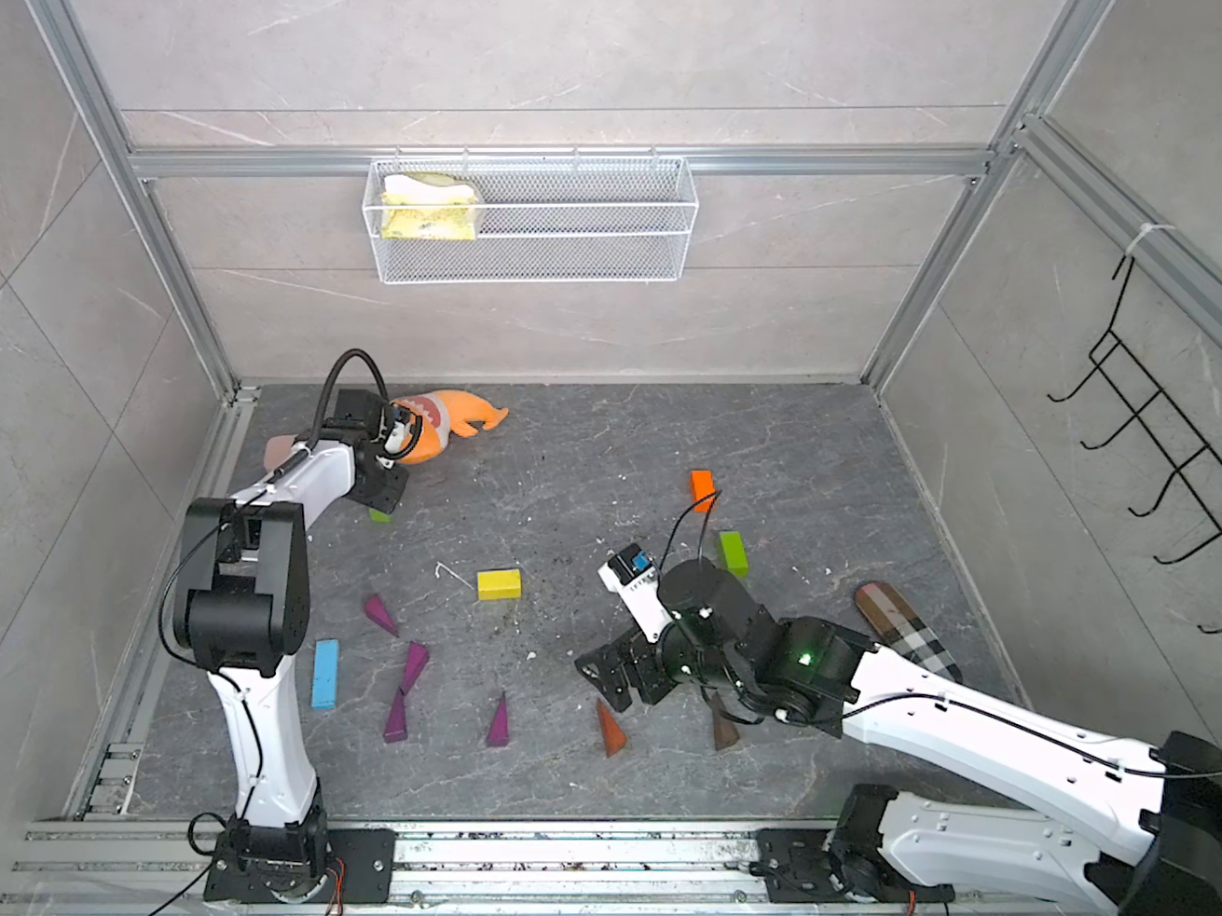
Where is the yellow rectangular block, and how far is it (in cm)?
(508, 585), 95.1 cm
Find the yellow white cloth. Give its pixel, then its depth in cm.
(416, 206), 88.4 cm
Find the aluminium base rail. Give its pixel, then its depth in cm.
(93, 887), 73.7 cm
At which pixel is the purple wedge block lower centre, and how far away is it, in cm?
(500, 729), 83.2 cm
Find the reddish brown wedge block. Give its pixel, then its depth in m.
(614, 737), 0.824 m
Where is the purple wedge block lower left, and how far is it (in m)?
(396, 730), 0.827 m
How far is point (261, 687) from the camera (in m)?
0.568
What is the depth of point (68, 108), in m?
0.852
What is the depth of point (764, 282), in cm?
110.5
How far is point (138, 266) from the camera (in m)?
1.015
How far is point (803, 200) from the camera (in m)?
0.999
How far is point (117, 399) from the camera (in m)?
0.957
